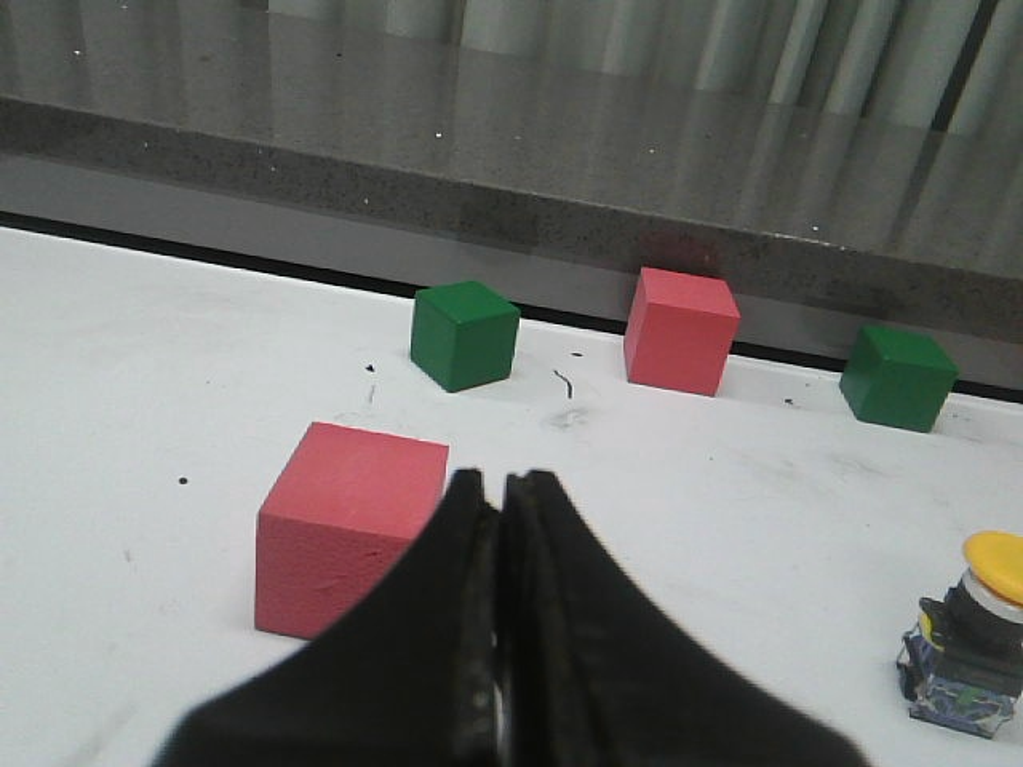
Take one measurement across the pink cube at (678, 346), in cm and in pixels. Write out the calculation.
Real size ≈ 7.8 cm
Opposite edges: (671, 387), (692, 276)
Size in the image = √((692 − 671)² + (387 − 276)²) = 113 px
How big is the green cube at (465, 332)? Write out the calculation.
Real size ≈ 6.8 cm
Opposite edges: (465, 282), (465, 389)
Size in the image = 389 − 282 = 107 px
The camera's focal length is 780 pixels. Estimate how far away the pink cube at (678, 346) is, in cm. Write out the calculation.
Depth = focal length × real size / size in the image = 780 × 7.8 / 113 = 53.8 cm
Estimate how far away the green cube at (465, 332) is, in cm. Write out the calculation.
Depth = focal length × real size / size in the image = 780 × 6.8 / 107 = 49.6 cm
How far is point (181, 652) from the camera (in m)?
0.29
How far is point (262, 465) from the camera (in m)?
0.39
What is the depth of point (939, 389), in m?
0.51
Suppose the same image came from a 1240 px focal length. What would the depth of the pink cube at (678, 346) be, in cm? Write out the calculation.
Depth = focal length × real size / size in the image = 1240 × 7.8 / 113 = 85.6 cm
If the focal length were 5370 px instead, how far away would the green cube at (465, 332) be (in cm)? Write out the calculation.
Depth = focal length × real size / size in the image = 5370 × 6.8 / 107 = 341.3 cm
